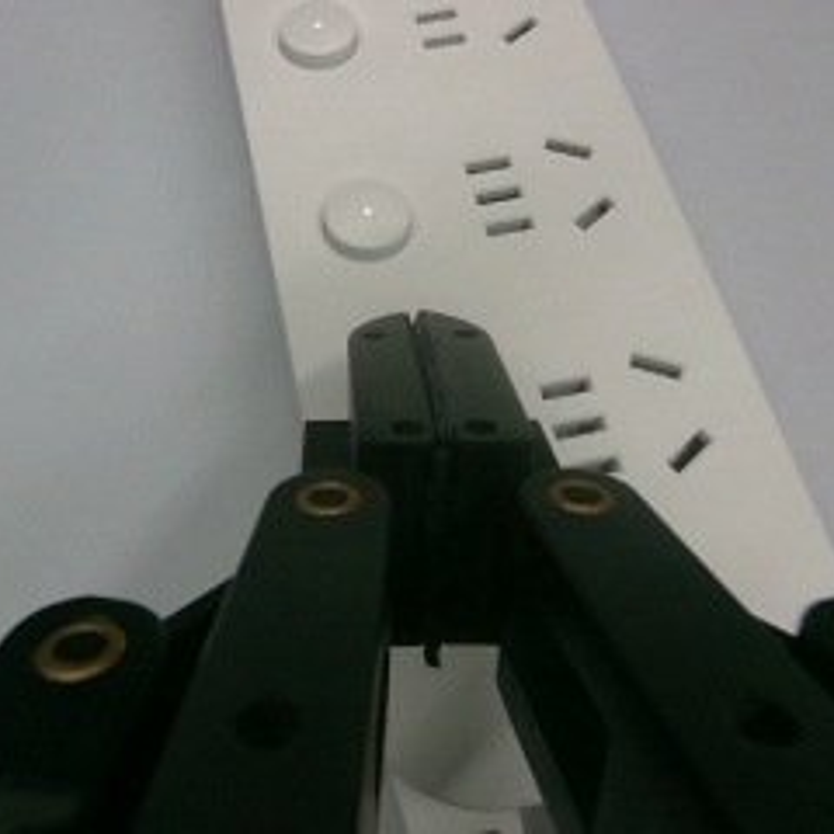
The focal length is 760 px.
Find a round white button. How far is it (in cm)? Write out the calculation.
Position in the image: (314, 46)
Edges: (279, 34), (356, 34)
Apparent size = 356 - 279 = 77 px
Actual size ≈ 1.5 cm
Distance = focal length · actual size / apparent size = 760 · 1.5 / 77 = 14.8 cm
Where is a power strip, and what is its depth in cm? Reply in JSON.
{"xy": [467, 196], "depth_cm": 12.9}
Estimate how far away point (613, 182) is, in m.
0.129
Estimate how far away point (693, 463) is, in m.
0.111
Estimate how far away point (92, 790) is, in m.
0.049
